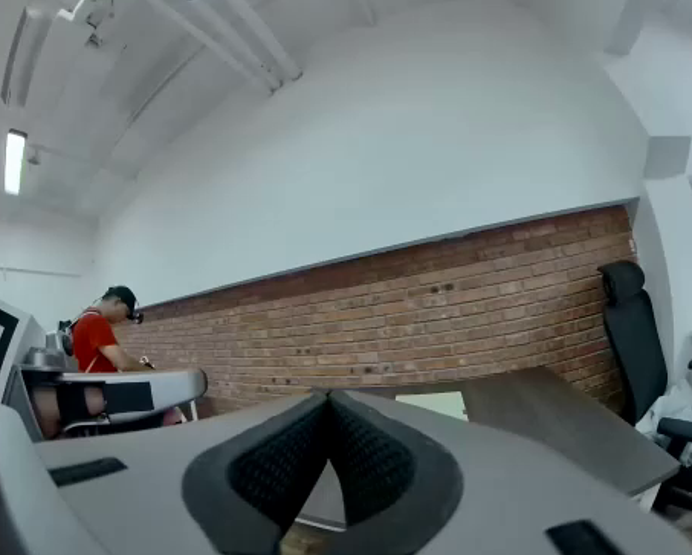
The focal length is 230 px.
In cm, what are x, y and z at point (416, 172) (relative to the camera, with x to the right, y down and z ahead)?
(33.1, -49.0, 100.6)

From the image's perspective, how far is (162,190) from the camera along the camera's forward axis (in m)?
1.781

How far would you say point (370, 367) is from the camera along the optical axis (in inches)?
45.07

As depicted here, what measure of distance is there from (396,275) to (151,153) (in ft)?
9.637

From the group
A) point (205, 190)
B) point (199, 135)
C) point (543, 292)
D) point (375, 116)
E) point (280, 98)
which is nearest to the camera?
point (543, 292)

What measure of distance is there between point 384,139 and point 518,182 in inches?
26.24

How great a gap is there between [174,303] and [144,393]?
2.147 m

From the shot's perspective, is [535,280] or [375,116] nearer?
[535,280]

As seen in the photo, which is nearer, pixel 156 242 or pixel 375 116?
pixel 375 116

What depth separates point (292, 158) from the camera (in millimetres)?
1255

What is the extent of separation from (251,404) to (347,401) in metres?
1.640

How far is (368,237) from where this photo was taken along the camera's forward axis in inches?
41.83

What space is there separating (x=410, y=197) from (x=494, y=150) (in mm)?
460

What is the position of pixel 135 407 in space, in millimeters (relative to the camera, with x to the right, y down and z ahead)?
(-145, 91, 111)

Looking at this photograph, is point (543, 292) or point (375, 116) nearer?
point (543, 292)

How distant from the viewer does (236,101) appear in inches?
60.01

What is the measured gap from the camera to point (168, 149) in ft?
6.055

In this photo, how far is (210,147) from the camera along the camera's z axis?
156.3 cm

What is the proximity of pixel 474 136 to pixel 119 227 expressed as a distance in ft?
12.147

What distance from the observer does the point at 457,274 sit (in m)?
1.045

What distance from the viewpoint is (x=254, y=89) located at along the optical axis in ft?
4.808

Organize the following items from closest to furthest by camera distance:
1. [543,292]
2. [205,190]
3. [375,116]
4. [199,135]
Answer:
1. [543,292]
2. [375,116]
3. [205,190]
4. [199,135]

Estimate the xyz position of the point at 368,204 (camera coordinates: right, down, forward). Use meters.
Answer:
(0.111, -0.350, 1.075)
